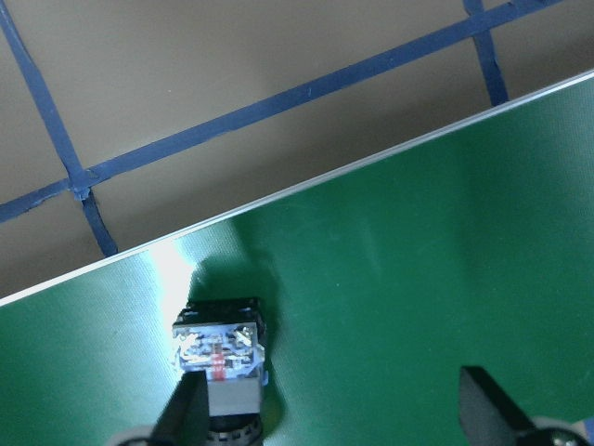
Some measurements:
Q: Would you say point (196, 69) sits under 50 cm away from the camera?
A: yes
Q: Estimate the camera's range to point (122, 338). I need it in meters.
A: 0.199 m
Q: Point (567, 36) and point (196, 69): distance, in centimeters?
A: 20.8 cm
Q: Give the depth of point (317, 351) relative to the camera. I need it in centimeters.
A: 19.7 cm
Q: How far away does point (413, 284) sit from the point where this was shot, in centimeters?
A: 19.3 cm
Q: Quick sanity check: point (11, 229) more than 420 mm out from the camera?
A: no
